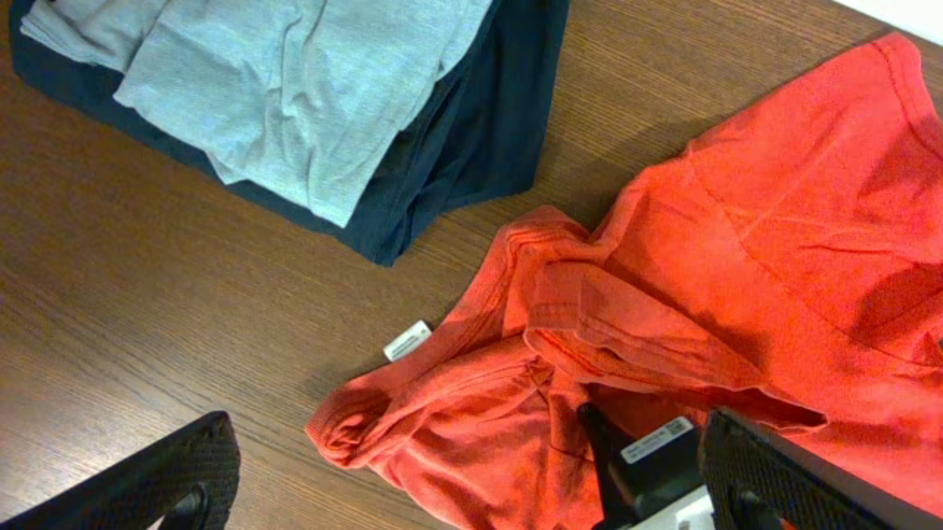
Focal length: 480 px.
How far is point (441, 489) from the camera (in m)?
0.30
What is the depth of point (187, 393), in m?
0.32
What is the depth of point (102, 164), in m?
0.32
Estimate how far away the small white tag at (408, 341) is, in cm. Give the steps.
Physical span ≈ 3.2 cm
Edges: (388, 356), (427, 327)
Span in pixels = sqrt((427 - 388)^2 + (356 - 327)^2) = 49 px
Depth = focal length * physical span / span in pixels = 480 * 3.2 / 49 = 31.3 cm
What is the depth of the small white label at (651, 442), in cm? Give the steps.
Physical span ≈ 3.0 cm
Edges: (624, 459), (687, 421)
Span in pixels = sqrt((687 - 624)^2 + (459 - 421)^2) = 74 px
Depth = focal length * physical span / span in pixels = 480 * 3.0 / 74 = 19.5 cm
